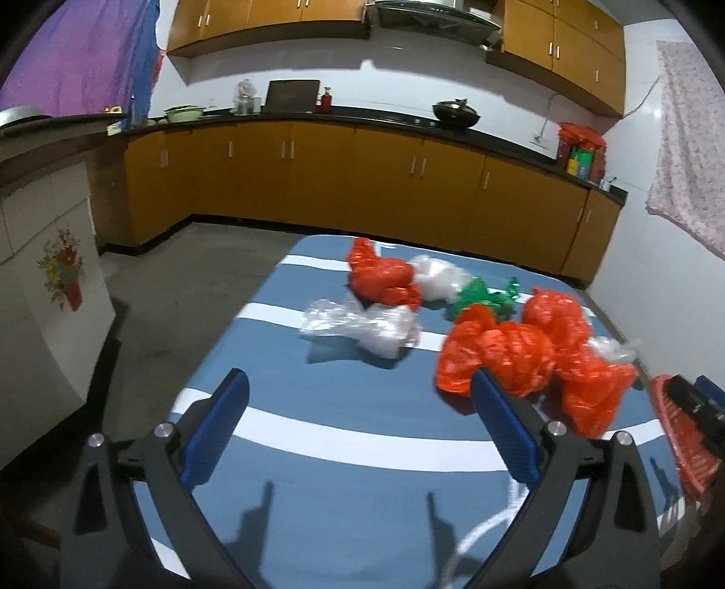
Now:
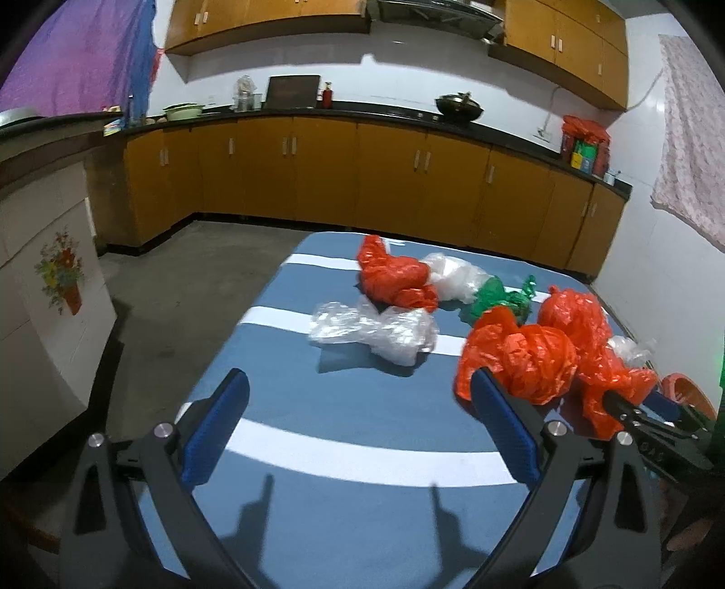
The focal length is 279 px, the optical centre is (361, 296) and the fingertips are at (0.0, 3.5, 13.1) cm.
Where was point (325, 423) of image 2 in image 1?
[312, 409]
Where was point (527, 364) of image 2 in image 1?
[504, 358]
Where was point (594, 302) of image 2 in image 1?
[575, 302]
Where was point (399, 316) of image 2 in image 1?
[383, 312]
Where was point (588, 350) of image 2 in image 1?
[565, 347]
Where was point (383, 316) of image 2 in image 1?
[368, 311]
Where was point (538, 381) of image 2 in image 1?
[514, 375]
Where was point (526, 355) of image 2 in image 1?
[502, 350]
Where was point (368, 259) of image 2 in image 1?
[357, 260]
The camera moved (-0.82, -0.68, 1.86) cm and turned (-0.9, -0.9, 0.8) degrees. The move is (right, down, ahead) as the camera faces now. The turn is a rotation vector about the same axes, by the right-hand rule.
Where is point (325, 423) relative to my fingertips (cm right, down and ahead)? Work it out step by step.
In image 1: (312, 409)
Lens distortion: too large to triangulate
Depth by eye ≈ 18.4 cm
Right of the camera ≈ -2.6 cm
Down from the camera ≈ 9.1 cm
Offset = (right, down, depth) − fingertips = (-2.6, 9.1, 18.4) − (0.0, 3.5, 13.1) = (-2.6, 5.6, 5.3) cm
Between the fingers? no
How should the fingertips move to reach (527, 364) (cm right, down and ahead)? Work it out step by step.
In image 1: (504, 358)
Lens distortion: too large to triangulate
Depth by eye ≈ 18.4 cm
Right of the camera ≈ 12.9 cm
Down from the camera ≈ 5.3 cm
Offset = (right, down, depth) − fingertips = (12.9, 5.3, 18.4) − (0.0, 3.5, 13.1) = (12.9, 1.8, 5.3) cm
Between the fingers? no
